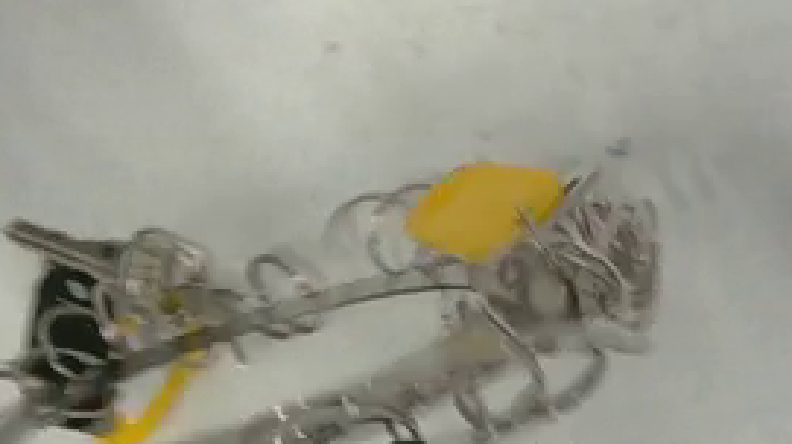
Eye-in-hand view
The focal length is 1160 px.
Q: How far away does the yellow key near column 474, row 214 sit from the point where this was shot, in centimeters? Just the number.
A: 26.8
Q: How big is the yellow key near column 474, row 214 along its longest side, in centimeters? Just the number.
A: 3.2
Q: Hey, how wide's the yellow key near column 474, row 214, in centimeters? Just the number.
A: 2.2
